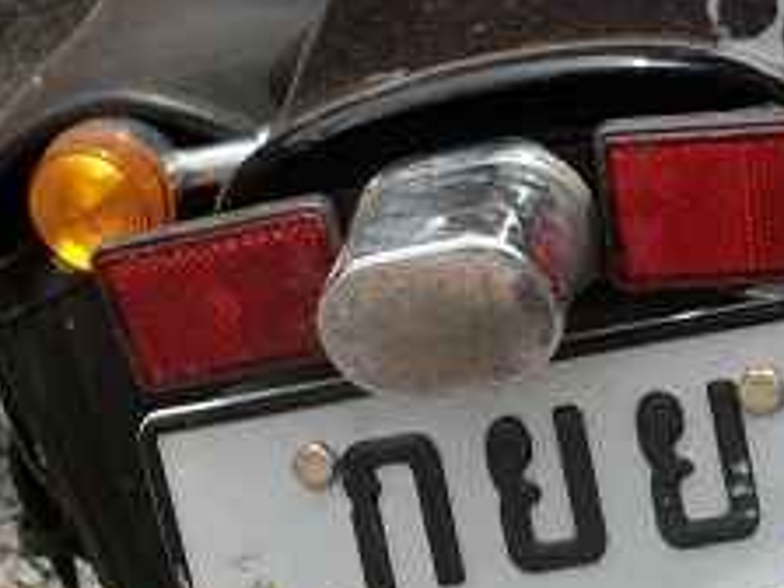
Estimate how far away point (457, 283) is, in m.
0.450
